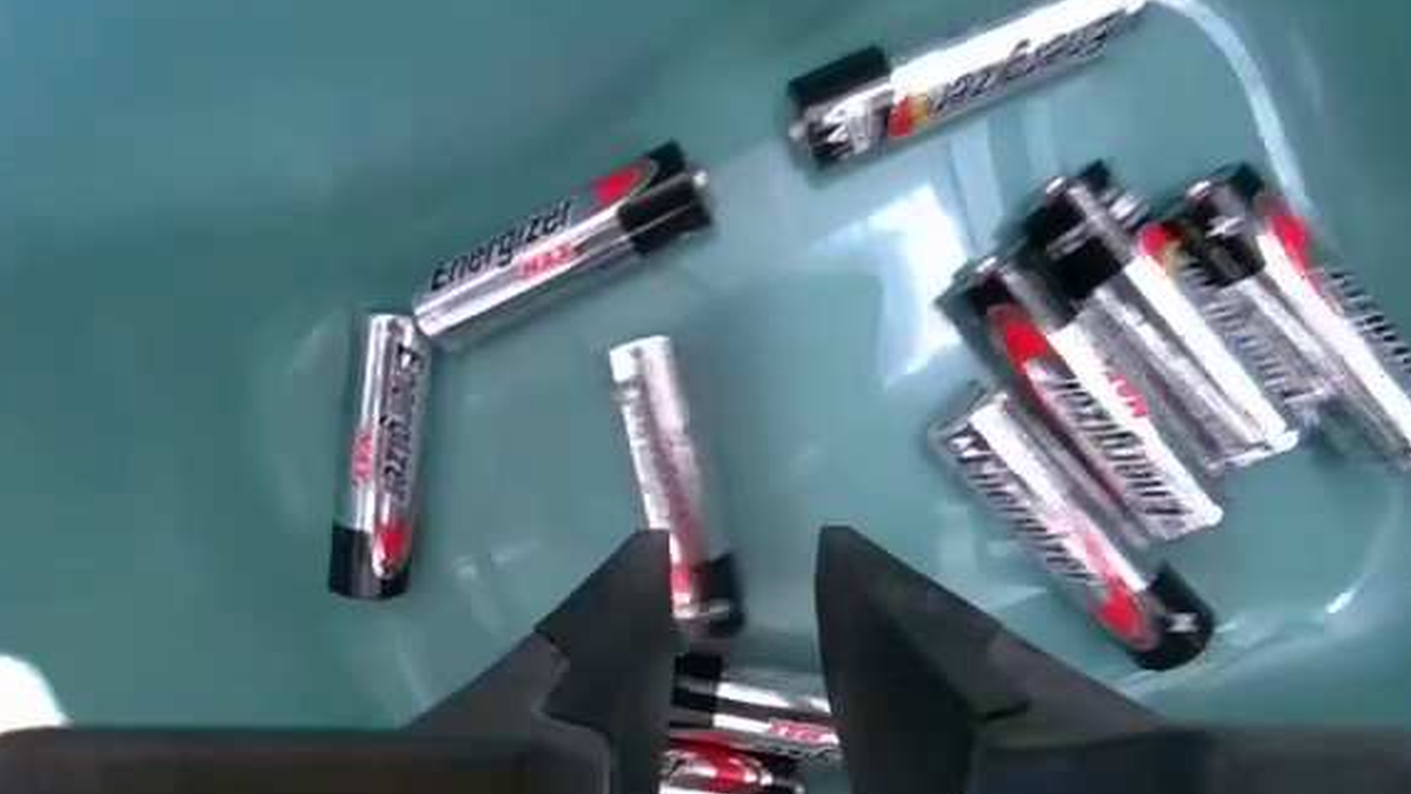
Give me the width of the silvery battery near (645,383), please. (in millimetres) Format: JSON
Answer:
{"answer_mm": 11}
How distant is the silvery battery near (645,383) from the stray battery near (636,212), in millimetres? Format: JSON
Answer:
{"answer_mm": 27}
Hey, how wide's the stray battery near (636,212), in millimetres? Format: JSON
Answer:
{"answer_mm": 13}
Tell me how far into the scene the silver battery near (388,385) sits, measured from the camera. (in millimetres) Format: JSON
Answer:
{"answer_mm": 134}
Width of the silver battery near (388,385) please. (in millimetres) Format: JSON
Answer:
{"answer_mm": 12}
